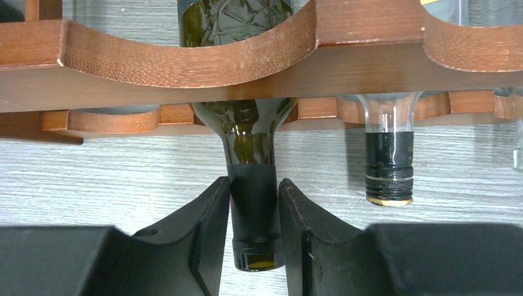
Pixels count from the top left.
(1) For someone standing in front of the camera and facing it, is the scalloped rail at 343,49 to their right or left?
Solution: left
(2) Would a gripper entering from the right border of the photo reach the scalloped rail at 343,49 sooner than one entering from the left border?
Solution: yes
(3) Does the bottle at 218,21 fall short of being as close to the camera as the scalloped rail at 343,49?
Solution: yes
